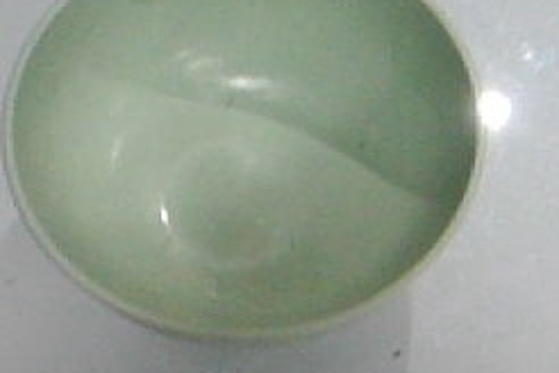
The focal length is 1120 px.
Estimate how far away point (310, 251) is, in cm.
34.2
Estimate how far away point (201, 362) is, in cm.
34.3
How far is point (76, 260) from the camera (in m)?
0.30
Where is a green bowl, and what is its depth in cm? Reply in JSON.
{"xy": [242, 123], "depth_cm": 35.6}
